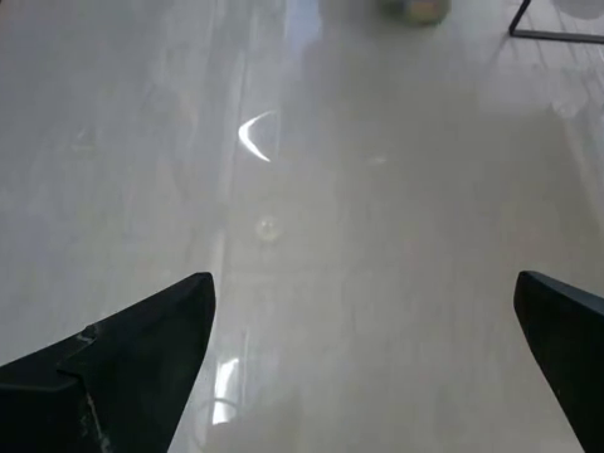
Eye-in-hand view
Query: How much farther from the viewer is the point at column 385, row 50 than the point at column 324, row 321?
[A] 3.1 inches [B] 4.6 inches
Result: B
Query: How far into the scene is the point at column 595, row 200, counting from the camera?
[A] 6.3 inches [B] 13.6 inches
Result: B
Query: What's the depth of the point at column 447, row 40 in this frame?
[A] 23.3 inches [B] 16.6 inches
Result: B
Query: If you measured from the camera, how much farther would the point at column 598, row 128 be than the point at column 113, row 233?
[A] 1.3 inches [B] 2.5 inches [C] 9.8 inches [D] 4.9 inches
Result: B
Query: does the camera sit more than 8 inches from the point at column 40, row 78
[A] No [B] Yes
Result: B
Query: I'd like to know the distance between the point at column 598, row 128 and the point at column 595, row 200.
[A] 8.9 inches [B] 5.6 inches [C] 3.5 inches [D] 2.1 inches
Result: C
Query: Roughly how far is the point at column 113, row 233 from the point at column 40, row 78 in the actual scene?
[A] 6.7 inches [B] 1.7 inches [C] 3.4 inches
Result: A
